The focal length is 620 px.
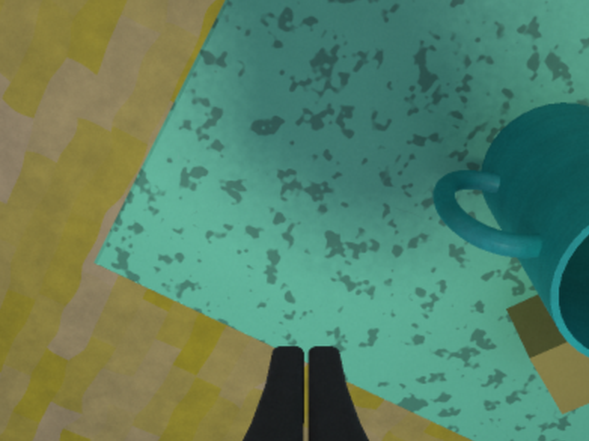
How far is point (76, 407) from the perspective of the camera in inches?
52.26

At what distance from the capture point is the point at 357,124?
0.324m

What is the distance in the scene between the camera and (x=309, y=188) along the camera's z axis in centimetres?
34.3

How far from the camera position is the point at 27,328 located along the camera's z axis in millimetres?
1239

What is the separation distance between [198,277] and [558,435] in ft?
0.856

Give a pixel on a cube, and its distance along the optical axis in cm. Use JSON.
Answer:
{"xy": [564, 361], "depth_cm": 33.4}

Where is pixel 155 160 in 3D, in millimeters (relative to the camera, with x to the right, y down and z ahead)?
(-76, -33, 338)

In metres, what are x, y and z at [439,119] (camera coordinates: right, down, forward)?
(0.076, -0.053, 0.321)

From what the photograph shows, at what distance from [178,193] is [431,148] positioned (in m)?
0.142

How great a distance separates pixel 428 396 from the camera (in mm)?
407

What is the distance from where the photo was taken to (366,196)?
1.127 ft

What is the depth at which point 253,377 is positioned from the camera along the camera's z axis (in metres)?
1.274

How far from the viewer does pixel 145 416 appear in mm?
1332
